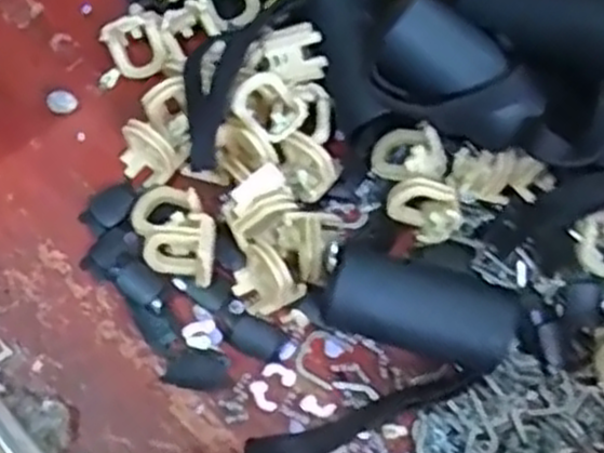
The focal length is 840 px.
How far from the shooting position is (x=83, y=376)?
296 millimetres

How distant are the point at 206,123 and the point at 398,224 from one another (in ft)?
0.274

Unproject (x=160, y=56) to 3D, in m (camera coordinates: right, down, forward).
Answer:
(-0.055, -0.066, 0.327)

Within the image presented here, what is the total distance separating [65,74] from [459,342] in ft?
0.609

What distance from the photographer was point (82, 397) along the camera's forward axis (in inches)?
11.55

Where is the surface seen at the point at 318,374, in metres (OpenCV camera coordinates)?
(0.006, 0.053, 0.304)

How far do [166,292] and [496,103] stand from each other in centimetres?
13.2

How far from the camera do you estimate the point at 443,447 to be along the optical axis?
11.60 inches

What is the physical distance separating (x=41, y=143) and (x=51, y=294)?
2.42 inches

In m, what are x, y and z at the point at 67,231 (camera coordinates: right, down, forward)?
(-0.088, 0.002, 0.312)

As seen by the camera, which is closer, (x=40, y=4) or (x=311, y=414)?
(x=311, y=414)

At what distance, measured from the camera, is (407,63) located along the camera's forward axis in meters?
0.282

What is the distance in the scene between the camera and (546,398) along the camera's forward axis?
0.304 meters

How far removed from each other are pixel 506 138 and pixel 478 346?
2.83 inches

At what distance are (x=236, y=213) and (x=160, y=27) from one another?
8.4 centimetres

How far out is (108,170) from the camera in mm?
321

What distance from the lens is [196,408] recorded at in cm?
29.5

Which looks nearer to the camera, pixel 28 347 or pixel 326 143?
pixel 28 347

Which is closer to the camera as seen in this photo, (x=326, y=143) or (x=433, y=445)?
(x=433, y=445)

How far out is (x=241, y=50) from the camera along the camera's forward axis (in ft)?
1.017

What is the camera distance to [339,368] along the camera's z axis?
30.5 cm
